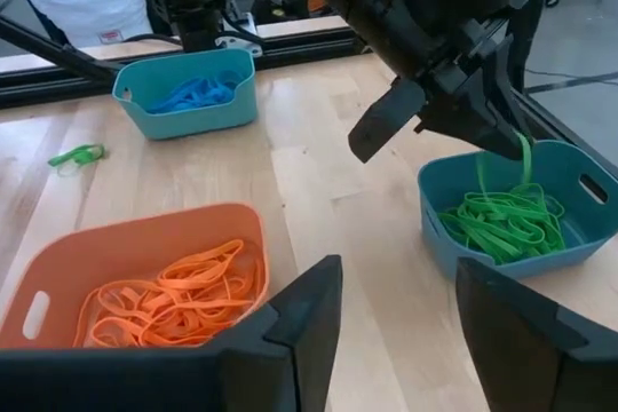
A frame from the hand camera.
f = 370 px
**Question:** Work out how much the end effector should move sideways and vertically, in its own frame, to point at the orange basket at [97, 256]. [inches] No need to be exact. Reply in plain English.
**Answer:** The alignment correction needed for the orange basket at [97, 256] in the gripper's frame is 8in to the left and 3in down.

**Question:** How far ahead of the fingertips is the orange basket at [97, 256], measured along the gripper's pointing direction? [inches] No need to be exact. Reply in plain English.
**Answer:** In the gripper's forward direction, the gap from the tips to the orange basket at [97, 256] measures 6in.

